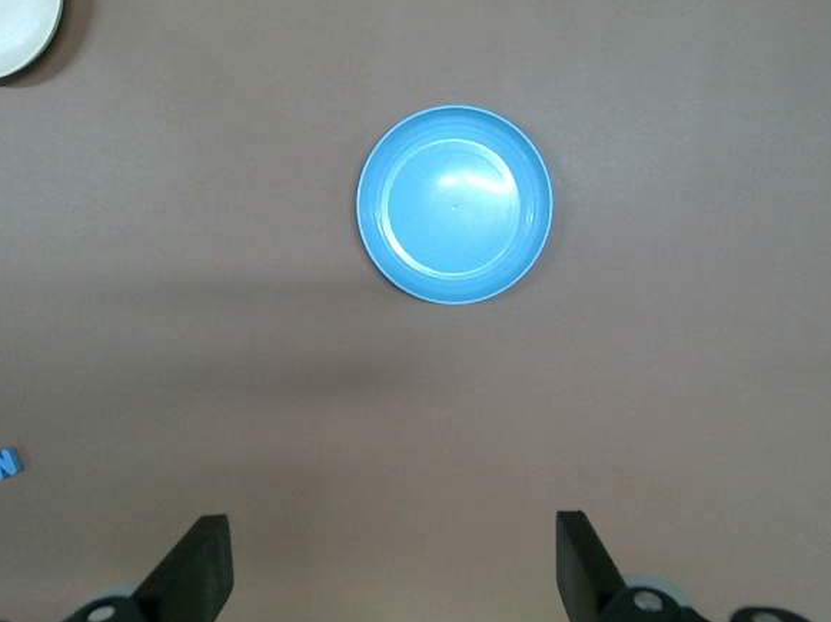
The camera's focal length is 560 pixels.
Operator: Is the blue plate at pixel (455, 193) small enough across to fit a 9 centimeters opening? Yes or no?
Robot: No.
